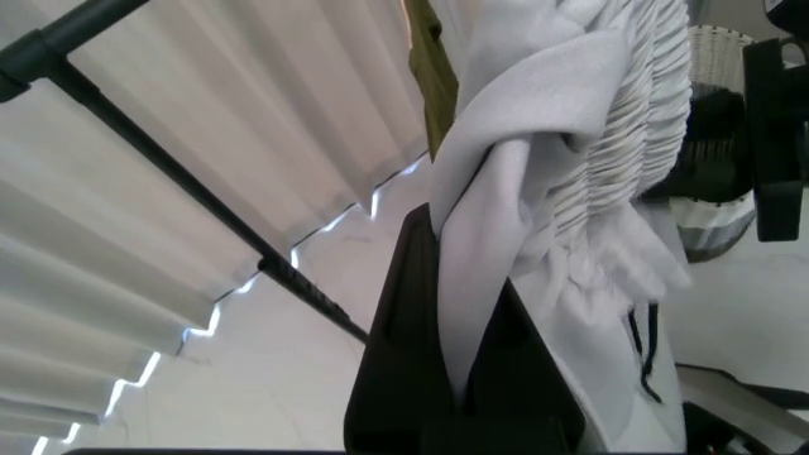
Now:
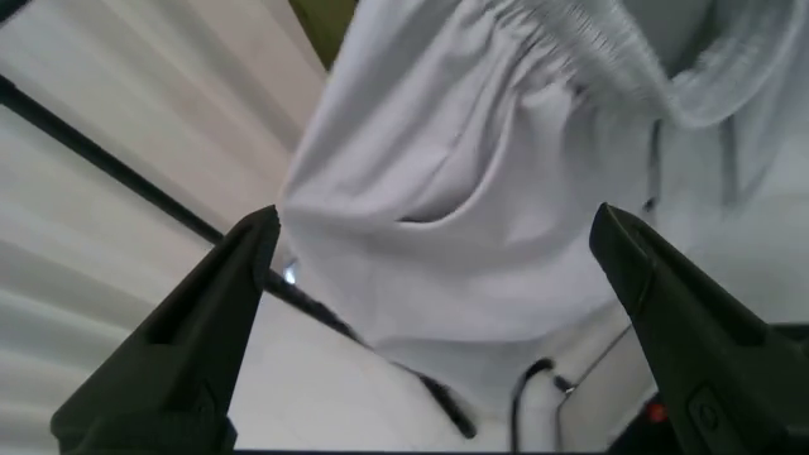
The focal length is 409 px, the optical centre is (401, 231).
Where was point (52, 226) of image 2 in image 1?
[70, 182]
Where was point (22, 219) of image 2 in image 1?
[41, 171]
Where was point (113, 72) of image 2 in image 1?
[152, 39]
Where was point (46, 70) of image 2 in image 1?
hidden
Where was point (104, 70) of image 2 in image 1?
[144, 36]
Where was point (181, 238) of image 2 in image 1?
[193, 209]
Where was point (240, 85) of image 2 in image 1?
[275, 68]
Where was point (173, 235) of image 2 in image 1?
[186, 205]
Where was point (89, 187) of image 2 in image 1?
[111, 149]
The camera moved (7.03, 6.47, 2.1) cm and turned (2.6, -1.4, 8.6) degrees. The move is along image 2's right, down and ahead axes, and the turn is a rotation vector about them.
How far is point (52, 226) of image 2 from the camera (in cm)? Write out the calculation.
Match in image 1: (70, 182)
Lens distortion: small
With the camera's turn undone = (70, 182) rotated by (-2.6, 1.4, -8.6) degrees = (85, 250)
Parallax in x = 85 - 52 = 33 px
Pixels from centre = 85 - 401 = -316 px
Depth = (focal length * move right - pixels from centre * move ahead) / parallax = (409 * 7.03 - (-316) * 2.1) / 33 = (2875.27 - (-663.6)) / 33 = 3538.87 / 33 = 107.2 cm
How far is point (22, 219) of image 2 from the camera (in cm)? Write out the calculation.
Match in image 1: (41, 171)
Lens distortion: too large to triangulate
Depth: about 104.7 cm
